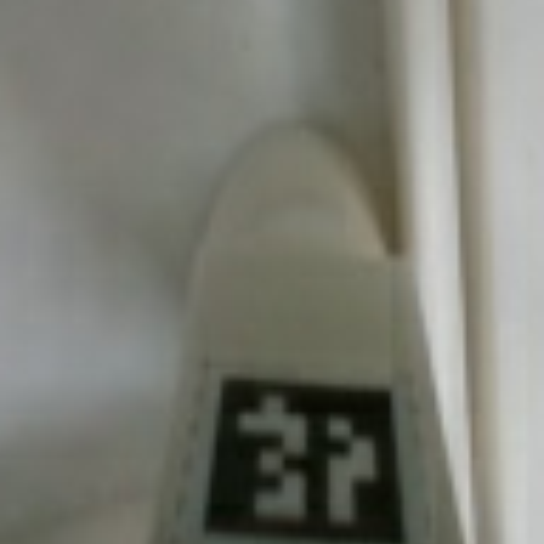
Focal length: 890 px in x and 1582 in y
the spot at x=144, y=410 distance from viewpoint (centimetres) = 16
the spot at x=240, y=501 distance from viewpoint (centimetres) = 9
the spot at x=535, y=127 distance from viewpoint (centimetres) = 13
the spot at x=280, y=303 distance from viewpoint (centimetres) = 12
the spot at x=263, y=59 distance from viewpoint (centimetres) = 15
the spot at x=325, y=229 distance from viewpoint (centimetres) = 13
